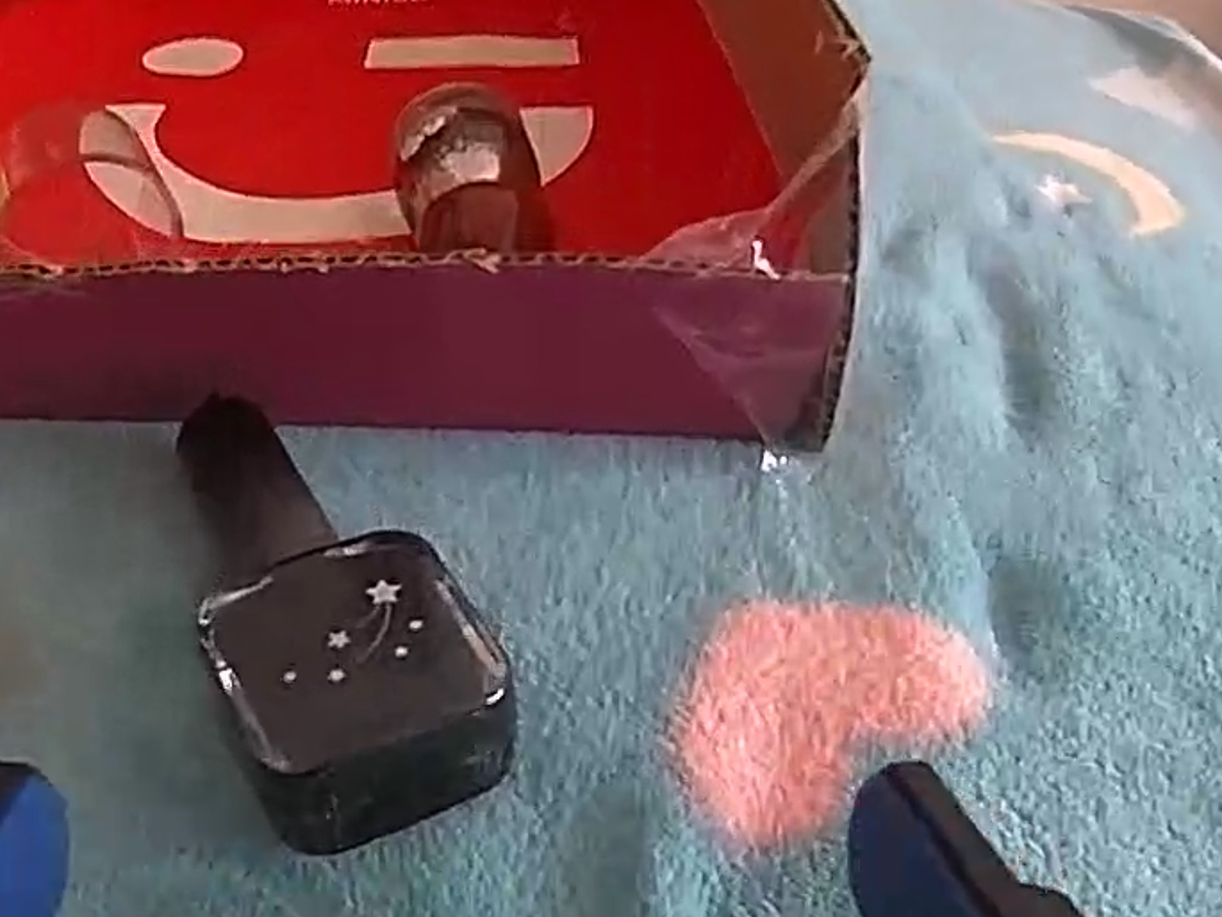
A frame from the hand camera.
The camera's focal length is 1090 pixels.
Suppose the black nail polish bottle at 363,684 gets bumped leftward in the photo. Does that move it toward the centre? no
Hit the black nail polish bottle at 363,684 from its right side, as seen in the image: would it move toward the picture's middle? no
